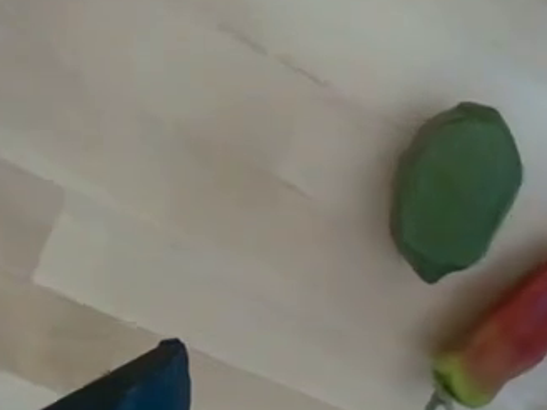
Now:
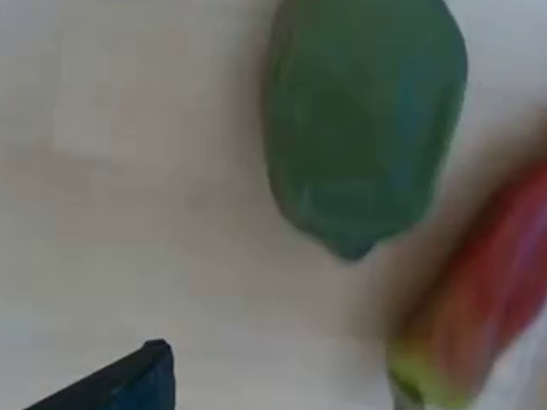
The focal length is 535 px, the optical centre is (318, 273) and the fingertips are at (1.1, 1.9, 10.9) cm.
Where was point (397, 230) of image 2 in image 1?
[461, 268]
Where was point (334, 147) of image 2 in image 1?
[435, 207]
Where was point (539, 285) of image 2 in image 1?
out of view
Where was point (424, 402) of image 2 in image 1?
[452, 394]
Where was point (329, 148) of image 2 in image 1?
[432, 206]
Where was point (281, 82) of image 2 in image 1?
[415, 164]
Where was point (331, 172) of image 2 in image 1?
[430, 221]
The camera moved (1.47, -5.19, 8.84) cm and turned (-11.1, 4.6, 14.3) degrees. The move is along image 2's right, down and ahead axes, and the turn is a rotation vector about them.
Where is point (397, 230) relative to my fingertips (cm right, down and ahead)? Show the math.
In image 1: (461, 268)
Lens distortion: small
With the camera's turn undone = (461, 268) rotated by (11.1, -4.6, -14.3) degrees = (401, 134)
Parallax in y = 134 - 230 = -96 px
Pixels from centre = 134 - 273 = -139 px
Depth = (focal length · move down - pixels from centre · move ahead) / parallax = (535 · (-5.19) - (-139) · 8.84) / (-96) = (-2776.65 - (-1228.76)) / (-96) = -1547.89 / (-96) = 16.1 cm
Right of the camera = (x - centre x) · depth / focal length = (397 - 318) · 16.1 / 535 = 2.4 cm
Down from the camera = (y - centre y) · depth / focal length = (230 - 273) · 16.1 / 535 = -1.3 cm
From the fingertips = (right, down, depth) - fingertips = (2.4, -1.3, 16.1) - (1.1, 1.9, 10.9) = (1.3, -3.2, 5.2) cm
Between the fingers? no
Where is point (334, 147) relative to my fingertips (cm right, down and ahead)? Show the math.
In image 1: (435, 207)
Lens distortion: small
With the camera's turn undone = (435, 207) rotated by (11.1, -4.6, -14.3) degrees = (362, 77)
Parallax in y = 77 - 147 = -70 px
Pixels from centre = 77 - 273 = -196 px
Depth = (focal length · move down - pixels from centre · move ahead) / parallax = (535 · (-5.19) - (-196) · 8.84) / (-70) = (-2776.65 - (-1732.64)) / (-70) = -1044.01 / (-70) = 14.9 cm
Right of the camera = (x - centre x) · depth / focal length = (334 - 318) · 14.9 / 535 = 0.4 cm
Down from the camera = (y - centre y) · depth / focal length = (147 - 273) · 14.9 / 535 = -3.5 cm
From the fingertips = (right, down, depth) - fingertips = (0.4, -3.5, 14.9) - (1.1, 1.9, 10.9) = (-0.7, -5.4, 4.0) cm
Between the fingers? no
